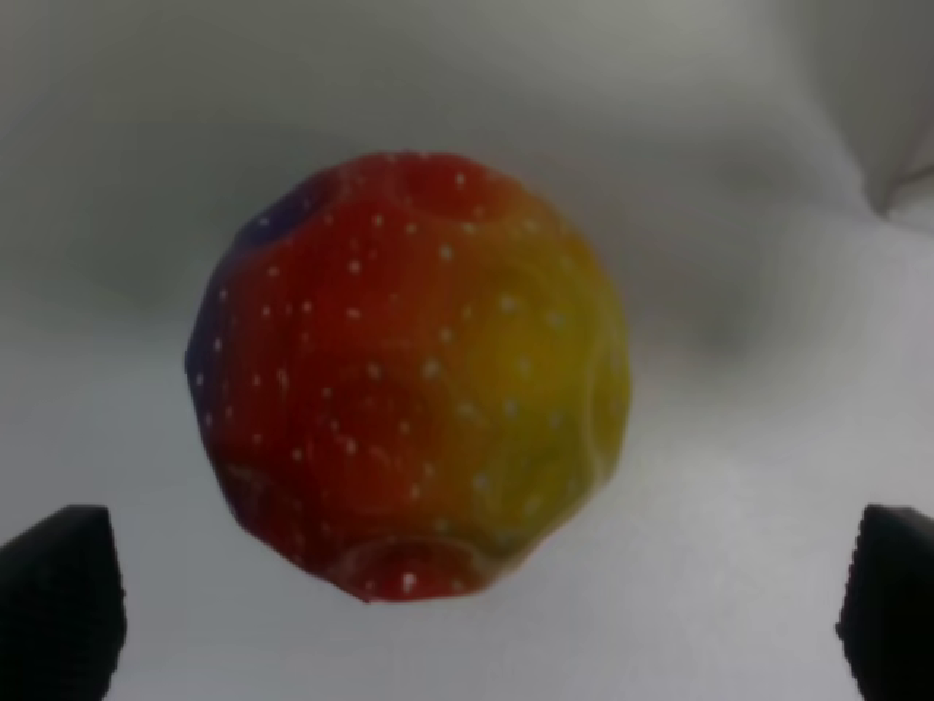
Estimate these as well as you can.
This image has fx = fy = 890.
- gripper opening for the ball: 59 mm
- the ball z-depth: 105 mm
